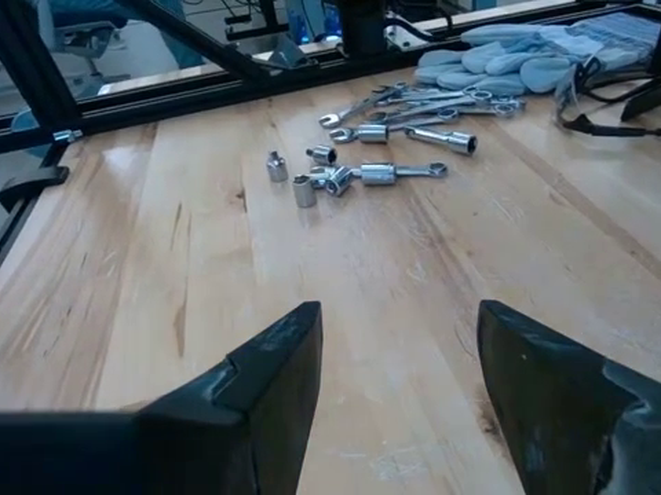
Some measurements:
Query: For the log: distance between the surface at [400, 307] and the surface at [302, 283] in millimeters? No need to be exact.
Result: 63 mm
Query: Measure how much further back the surface at [617, 128] is relative to the surface at [519, 275]. Report lengths in millimeters. No need to be exact.
Result: 86 mm
Query: Is the surface at [302, 283] farther from the camera than the surface at [88, 422], or is it the other way around?
Result: the surface at [302, 283]
Query: Out of the surface at [400, 307] and the surface at [299, 321], which one is the farther away?
Result: the surface at [400, 307]
